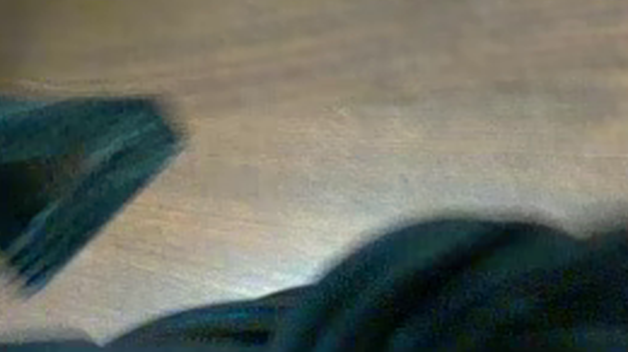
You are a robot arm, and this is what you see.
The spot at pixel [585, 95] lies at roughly 29 centimeters from the camera.
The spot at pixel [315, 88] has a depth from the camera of 38 centimeters.
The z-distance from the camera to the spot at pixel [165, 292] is 48 centimeters.
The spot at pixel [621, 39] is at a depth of 28 centimeters.
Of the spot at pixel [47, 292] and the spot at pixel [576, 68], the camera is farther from the spot at pixel [47, 292].
